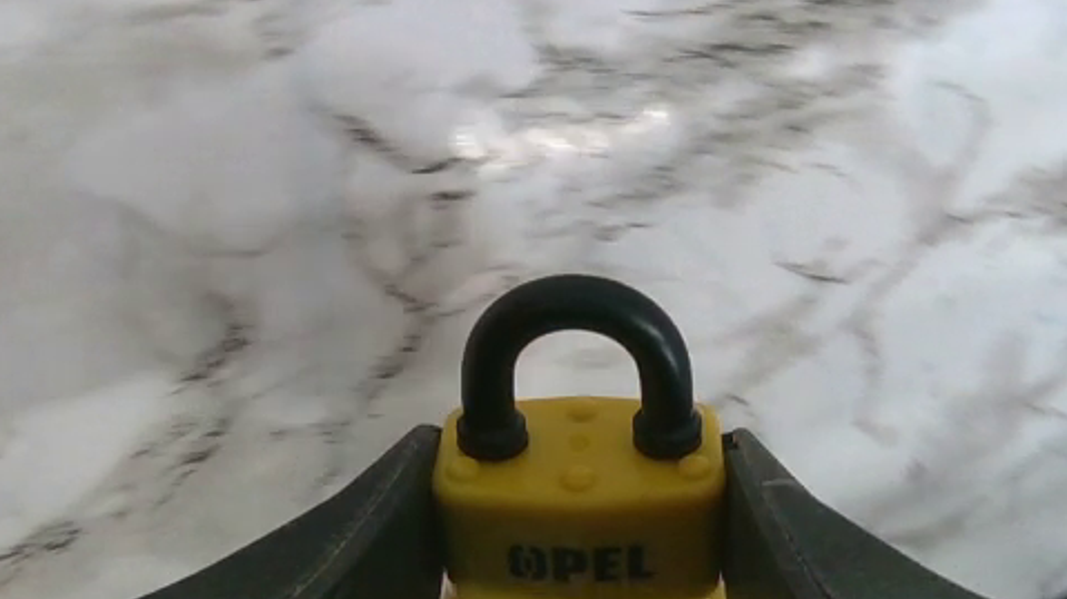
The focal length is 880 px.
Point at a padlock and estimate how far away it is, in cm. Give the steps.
Location: (580, 502)
Edge pixels: (435, 470), (722, 466)
Size in pixels = √((722 − 435)² + (470 − 466)²) = 287 px
Actual size ≈ 4.2 cm
Depth = focal length × actual size / size in pixels = 880 × 4.2 / 287 = 12.9 cm
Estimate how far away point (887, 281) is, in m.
0.24
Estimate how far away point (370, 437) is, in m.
0.19
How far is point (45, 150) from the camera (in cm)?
13.8
